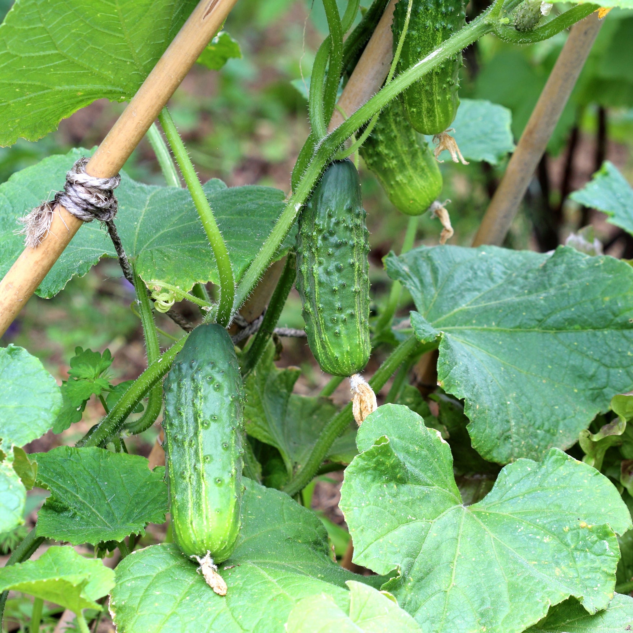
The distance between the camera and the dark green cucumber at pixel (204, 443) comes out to 50 cm.
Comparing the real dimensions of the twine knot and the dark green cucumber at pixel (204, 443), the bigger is the dark green cucumber.
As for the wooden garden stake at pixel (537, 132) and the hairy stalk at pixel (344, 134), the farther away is the wooden garden stake.
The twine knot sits 51 cm from the camera.
